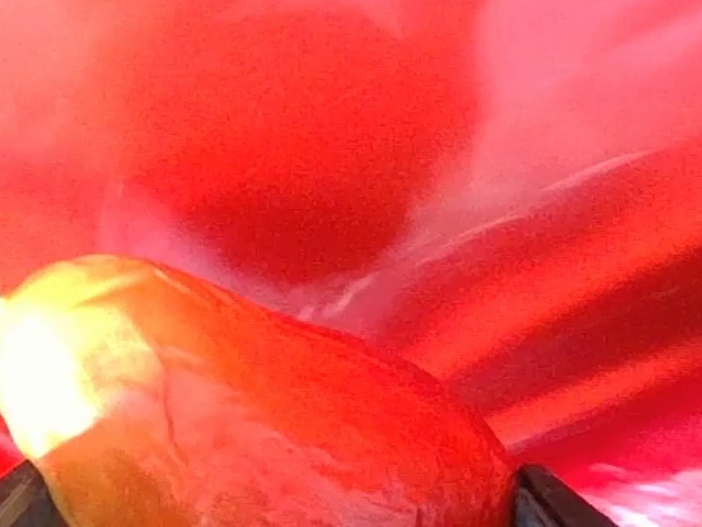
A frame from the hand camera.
Depth-wise, which is further back, the spot at x=684, y=432 or the spot at x=345, y=71? spot at x=684, y=432
Which is closer to the camera if you compare the spot at x=613, y=505 and the spot at x=421, y=99? spot at x=421, y=99
Distance between the spot at x=680, y=444 and the spot at x=345, y=71 please
Give it in cm. 9.0
